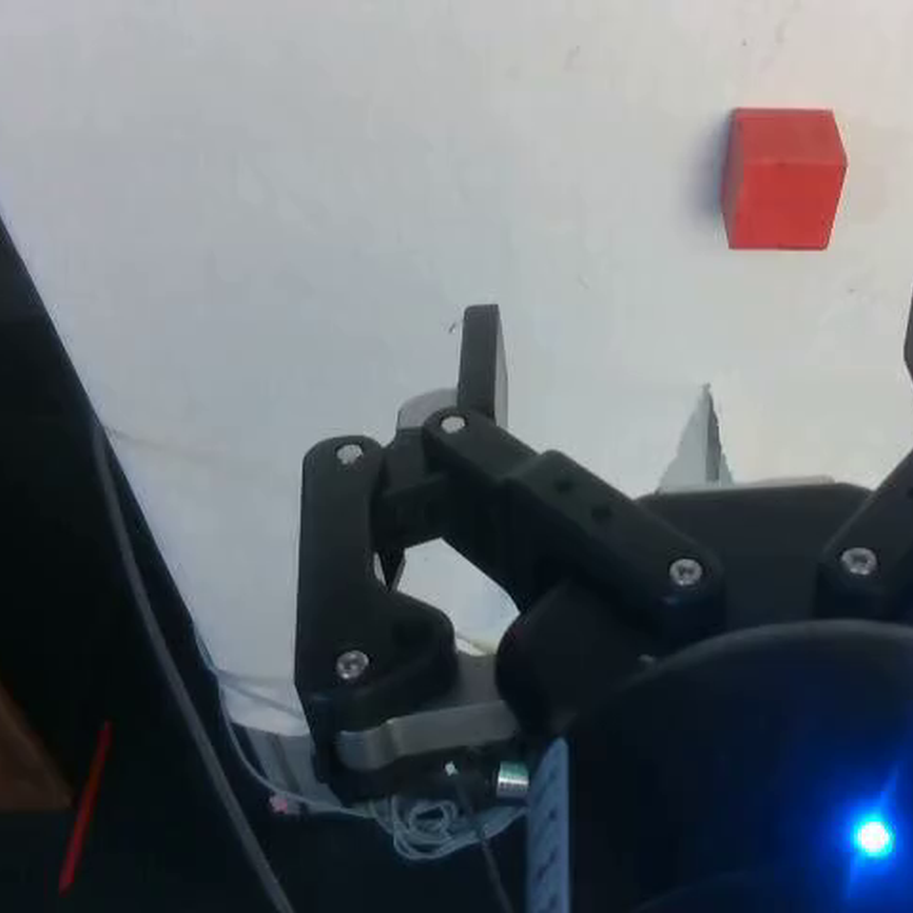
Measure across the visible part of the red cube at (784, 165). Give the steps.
Actual size ≈ 6.7 cm
Edges: (784, 109), (784, 248)
Size in the image = 248 − 109 = 139 px
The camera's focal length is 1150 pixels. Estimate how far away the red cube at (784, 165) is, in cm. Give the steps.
Depth = focal length × actual size ÷ size in the image = 1150 × 6.7 ÷ 139 = 55.4 cm
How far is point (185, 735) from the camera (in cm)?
115.5
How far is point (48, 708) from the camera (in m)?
1.156
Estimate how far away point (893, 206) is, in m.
0.614
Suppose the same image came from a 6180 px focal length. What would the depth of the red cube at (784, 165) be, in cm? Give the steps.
Depth = focal length × actual size ÷ size in the image = 6180 × 6.7 ÷ 139 = 297.9 cm
